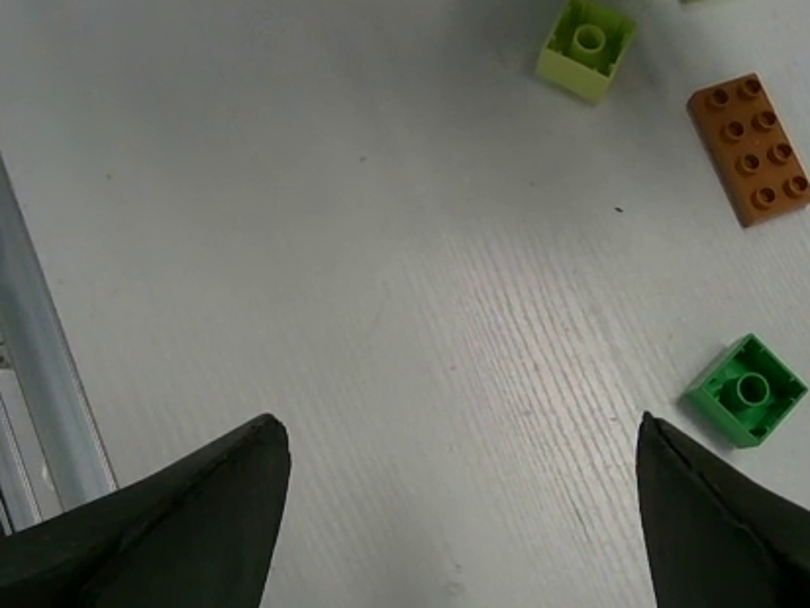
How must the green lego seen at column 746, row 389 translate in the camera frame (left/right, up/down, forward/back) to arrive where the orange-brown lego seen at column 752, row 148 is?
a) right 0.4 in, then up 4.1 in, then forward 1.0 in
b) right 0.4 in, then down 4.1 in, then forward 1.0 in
a
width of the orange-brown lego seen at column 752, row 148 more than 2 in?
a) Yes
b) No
b
